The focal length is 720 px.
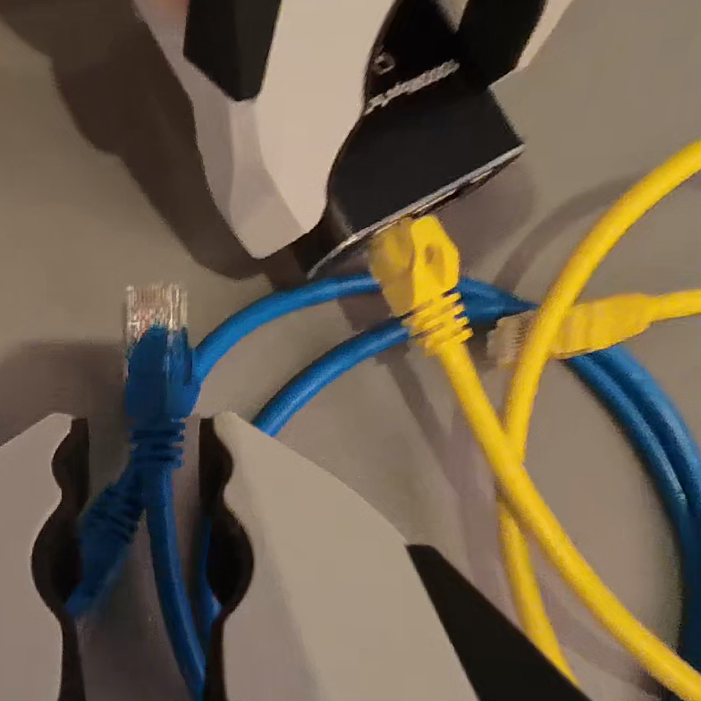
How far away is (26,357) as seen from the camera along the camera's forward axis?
0.515 feet

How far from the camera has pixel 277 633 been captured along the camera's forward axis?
7.9 centimetres

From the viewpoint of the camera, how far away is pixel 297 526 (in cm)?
9.8

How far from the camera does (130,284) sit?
17.3 centimetres

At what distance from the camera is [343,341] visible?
18.5cm

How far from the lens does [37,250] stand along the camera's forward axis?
0.17 m

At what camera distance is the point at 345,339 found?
0.19 metres

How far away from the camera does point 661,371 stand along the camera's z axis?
228mm

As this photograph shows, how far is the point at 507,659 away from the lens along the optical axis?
0.08 meters
